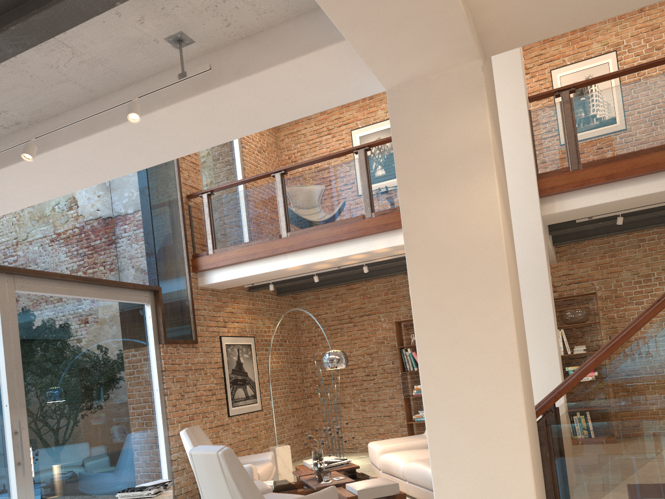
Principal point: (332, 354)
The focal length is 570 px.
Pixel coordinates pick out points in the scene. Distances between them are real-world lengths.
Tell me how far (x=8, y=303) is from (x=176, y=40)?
12.0ft

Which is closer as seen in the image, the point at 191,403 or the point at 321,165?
the point at 191,403

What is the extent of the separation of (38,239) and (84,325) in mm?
1157

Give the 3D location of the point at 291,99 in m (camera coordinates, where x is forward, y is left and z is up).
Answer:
(2.90, 0.21, 1.31)

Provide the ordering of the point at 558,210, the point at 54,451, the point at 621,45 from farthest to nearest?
1. the point at 621,45
2. the point at 558,210
3. the point at 54,451

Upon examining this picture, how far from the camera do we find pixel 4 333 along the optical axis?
5217 mm

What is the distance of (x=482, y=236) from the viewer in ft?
8.22

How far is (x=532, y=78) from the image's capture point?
876 cm

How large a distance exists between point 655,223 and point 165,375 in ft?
22.0

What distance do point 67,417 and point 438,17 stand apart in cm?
517

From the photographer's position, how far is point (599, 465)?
2.78 m

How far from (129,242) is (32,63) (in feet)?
15.8

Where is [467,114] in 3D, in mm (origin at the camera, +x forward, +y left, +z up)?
(2523, -604, 1071)

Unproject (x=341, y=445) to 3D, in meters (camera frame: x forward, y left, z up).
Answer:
(10.18, -0.17, -1.62)

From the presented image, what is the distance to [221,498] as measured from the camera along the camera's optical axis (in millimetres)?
4308

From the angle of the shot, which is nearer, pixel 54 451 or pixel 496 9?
pixel 496 9

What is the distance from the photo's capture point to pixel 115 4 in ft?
6.92

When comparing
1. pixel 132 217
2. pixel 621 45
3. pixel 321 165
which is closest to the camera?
pixel 132 217

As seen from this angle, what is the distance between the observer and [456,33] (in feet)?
7.45

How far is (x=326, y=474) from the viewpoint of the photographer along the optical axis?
18.1 ft

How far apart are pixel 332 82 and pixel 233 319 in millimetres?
6048

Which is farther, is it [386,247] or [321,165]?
[321,165]

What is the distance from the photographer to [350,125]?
10.0m
